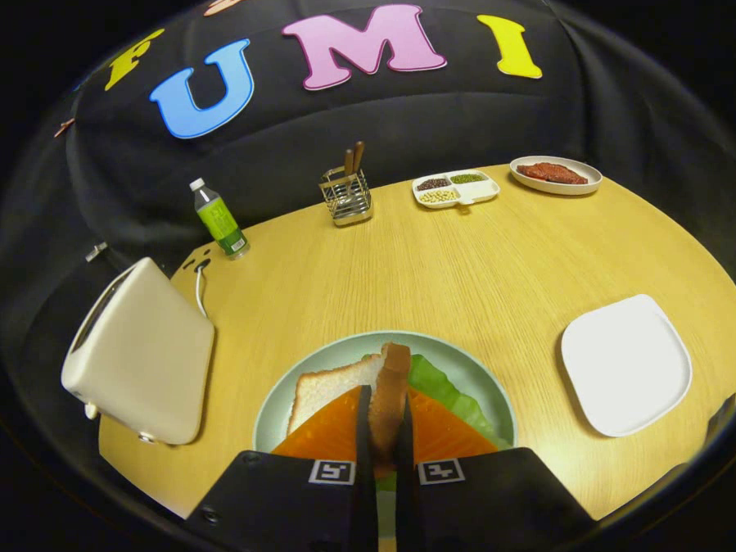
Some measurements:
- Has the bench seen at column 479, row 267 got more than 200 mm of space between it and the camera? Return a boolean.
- true
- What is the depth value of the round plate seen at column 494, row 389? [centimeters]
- Estimated at 17 cm.
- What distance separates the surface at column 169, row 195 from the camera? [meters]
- About 0.64 m.
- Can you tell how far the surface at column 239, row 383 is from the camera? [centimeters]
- 26 cm or so.
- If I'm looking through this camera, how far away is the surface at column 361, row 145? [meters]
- That's 0.36 m.
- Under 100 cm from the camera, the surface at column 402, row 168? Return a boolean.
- true
